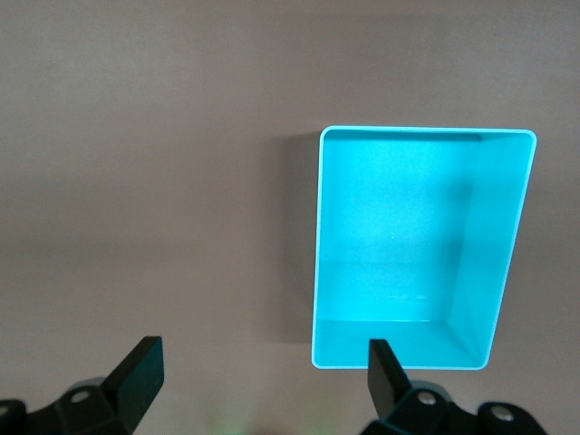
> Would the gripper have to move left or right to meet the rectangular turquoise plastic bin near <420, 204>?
Right, judging by the image.
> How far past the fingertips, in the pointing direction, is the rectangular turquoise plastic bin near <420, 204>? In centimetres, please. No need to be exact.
35 cm forward.
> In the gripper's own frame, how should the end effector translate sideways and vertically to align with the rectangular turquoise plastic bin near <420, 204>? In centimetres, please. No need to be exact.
Go 20 cm right and 4 cm up.
